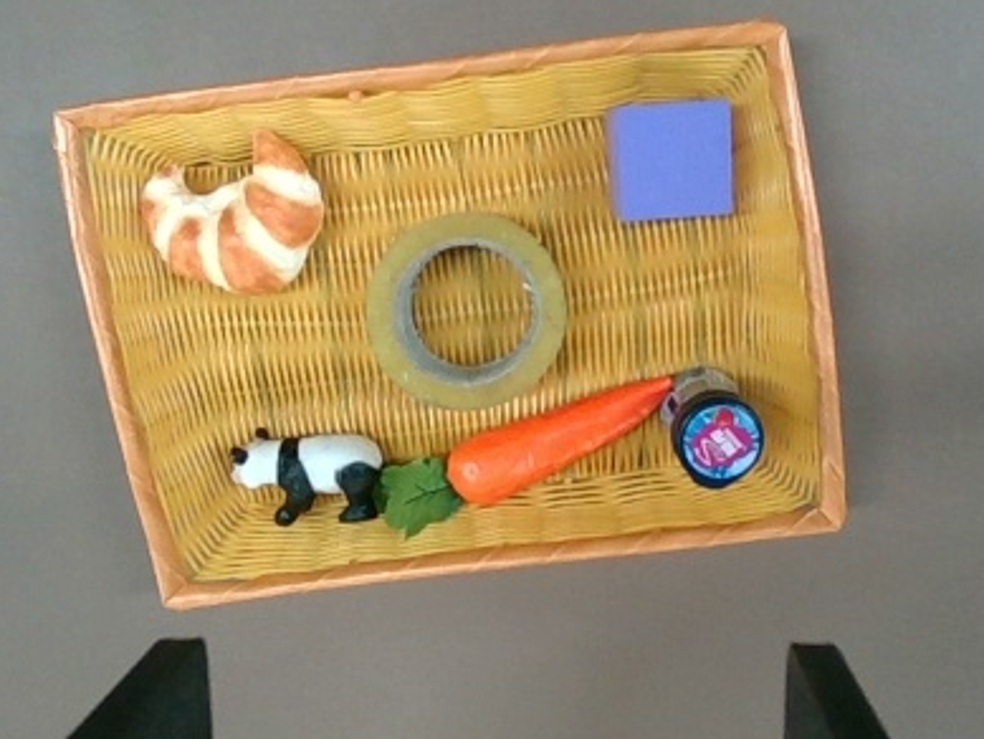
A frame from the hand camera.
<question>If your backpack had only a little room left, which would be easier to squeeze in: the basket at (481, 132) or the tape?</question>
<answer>The tape</answer>
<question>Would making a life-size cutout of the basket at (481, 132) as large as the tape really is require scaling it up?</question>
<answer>No</answer>
